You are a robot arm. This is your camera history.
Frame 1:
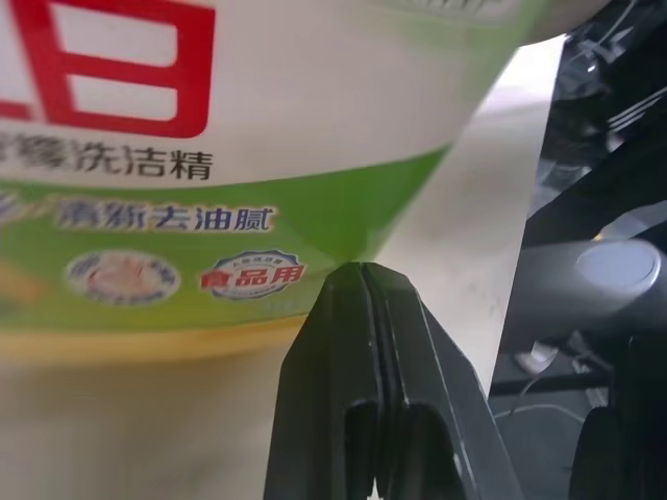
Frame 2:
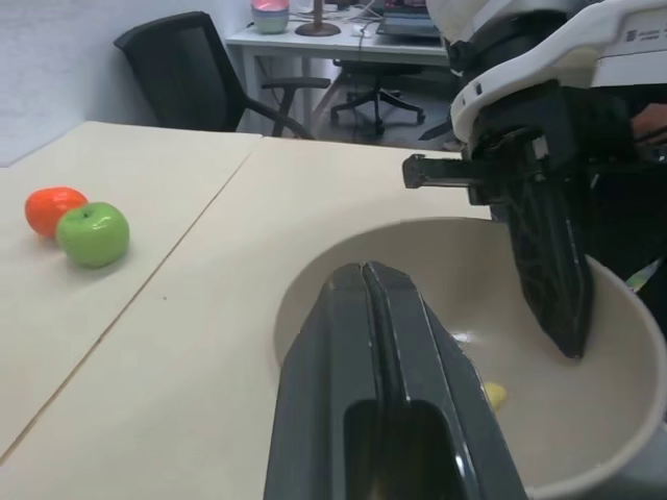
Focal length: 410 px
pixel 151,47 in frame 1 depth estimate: 60 mm
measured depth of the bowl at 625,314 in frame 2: 146 mm
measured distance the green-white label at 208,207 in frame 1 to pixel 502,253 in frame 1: 167 mm
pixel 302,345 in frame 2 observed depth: 71 mm
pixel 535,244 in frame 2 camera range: 165 mm
